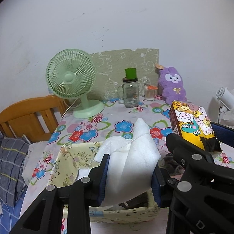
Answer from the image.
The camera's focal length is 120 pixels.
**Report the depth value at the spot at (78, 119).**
The spot at (78, 119) sits about 0.554m away.

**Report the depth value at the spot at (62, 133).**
The spot at (62, 133) sits about 0.473m away.

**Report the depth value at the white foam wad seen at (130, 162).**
The white foam wad seen at (130, 162) sits about 0.092m away.

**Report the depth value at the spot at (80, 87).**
The spot at (80, 87) sits about 0.450m away.

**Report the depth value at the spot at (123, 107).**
The spot at (123, 107) sits about 0.589m away.

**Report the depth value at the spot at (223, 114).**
The spot at (223, 114) sits about 0.576m away.

